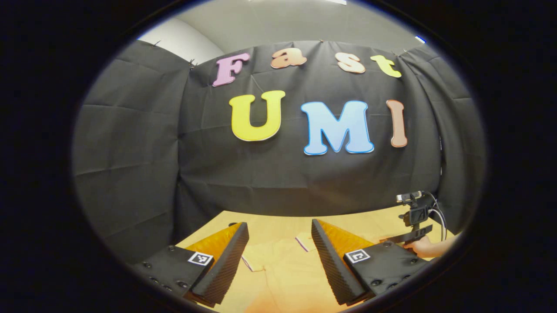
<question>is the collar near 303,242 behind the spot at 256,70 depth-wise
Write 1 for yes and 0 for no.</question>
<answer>0</answer>
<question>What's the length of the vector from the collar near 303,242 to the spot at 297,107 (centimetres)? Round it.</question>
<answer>The vector from the collar near 303,242 to the spot at 297,107 has a length of 77 cm.</answer>
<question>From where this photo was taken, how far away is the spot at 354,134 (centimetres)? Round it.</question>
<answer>The depth of the spot at 354,134 is 66 cm.</answer>
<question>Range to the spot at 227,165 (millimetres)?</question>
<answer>The estimated depth of the spot at 227,165 from the camera is 812 mm.</answer>
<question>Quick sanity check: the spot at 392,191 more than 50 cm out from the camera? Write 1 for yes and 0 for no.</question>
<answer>1</answer>
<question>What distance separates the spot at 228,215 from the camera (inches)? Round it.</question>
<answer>The spot at 228,215 appears at a camera distance of 30 in.</answer>
